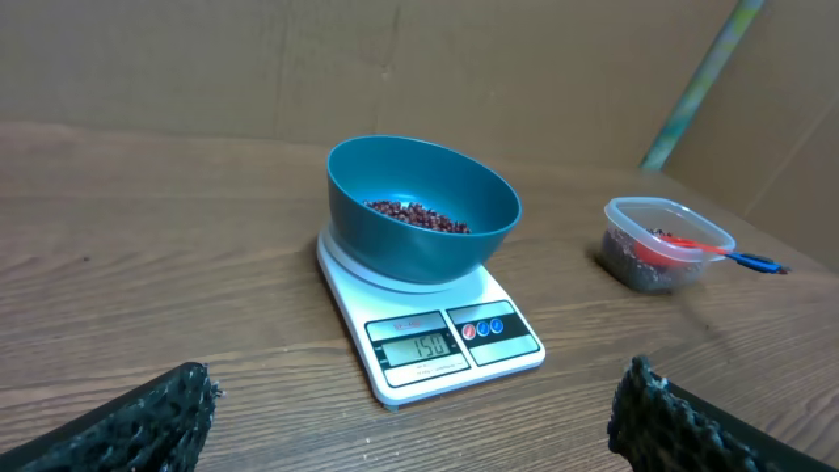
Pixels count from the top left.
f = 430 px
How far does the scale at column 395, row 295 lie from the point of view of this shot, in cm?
34.7 cm
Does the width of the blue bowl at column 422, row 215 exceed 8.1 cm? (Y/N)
Y
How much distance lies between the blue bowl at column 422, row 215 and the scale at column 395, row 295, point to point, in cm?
10.9 cm
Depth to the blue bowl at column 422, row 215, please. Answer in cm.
42.9 cm
